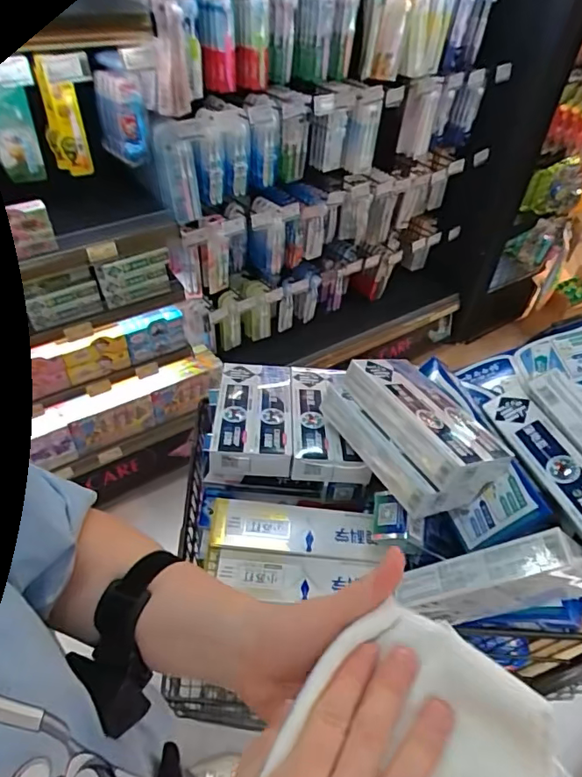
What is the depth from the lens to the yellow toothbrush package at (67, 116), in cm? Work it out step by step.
Edges: (46, 55), (76, 177)
Actual size across the line of sight ≈ 28.9 cm
Size in the image = √((76 − 46)² + (177 − 55)²) = 126 px
Focal length ≈ 510 px
Distance from the camera = focal length × actual size ÷ size in the image = 510 × 28.9 ÷ 126 = 117.0 cm
